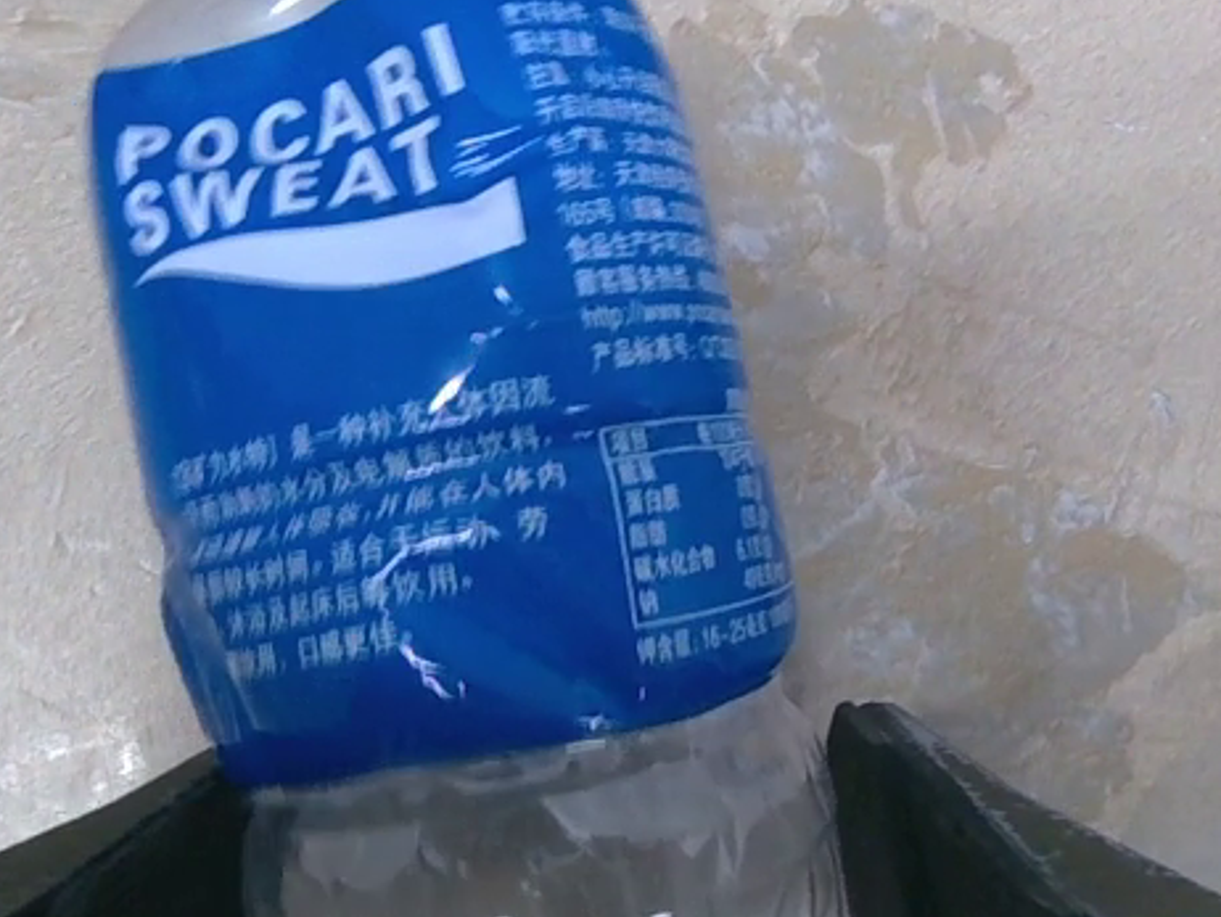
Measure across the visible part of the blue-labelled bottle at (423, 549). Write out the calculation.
Actual size: about 5.8 cm
Opposite edges: (165, 596), (769, 488)
Size in pixels = sqrt((769 - 165)^2 + (596 - 488)^2) = 614 px
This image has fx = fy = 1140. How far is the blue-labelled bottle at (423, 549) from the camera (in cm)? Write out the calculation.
Depth = focal length * actual size / size in pixels = 1140 * 5.8 / 614 = 10.8 cm
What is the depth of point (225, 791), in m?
0.117
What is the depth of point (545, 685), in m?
0.099
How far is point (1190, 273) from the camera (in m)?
0.182
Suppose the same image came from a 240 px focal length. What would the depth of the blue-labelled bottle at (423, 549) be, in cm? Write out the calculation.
Depth = focal length * actual size / size in pixels = 240 * 5.8 / 614 = 2.3 cm
